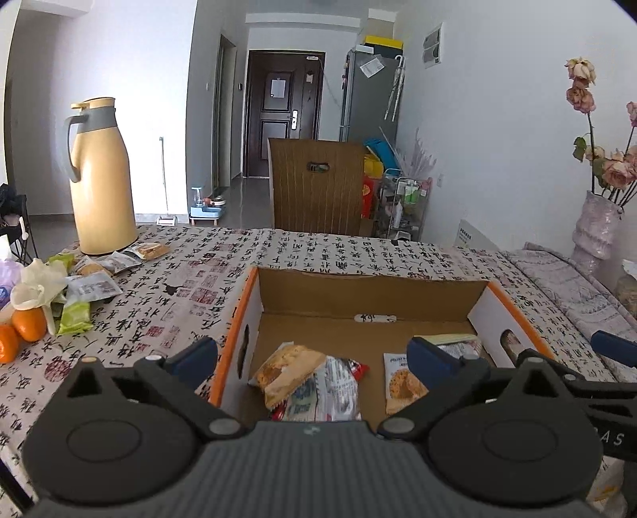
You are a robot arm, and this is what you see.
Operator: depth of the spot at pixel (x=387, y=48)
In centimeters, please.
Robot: 239.5 cm
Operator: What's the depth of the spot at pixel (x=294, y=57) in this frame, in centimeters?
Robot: 376.0 cm
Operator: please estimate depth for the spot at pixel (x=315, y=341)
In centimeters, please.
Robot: 35.1 cm
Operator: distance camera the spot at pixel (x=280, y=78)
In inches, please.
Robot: 154.8 in
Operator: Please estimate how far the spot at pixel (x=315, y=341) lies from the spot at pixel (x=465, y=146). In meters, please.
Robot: 1.589 m
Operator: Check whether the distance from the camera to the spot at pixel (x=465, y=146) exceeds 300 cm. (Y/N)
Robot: N
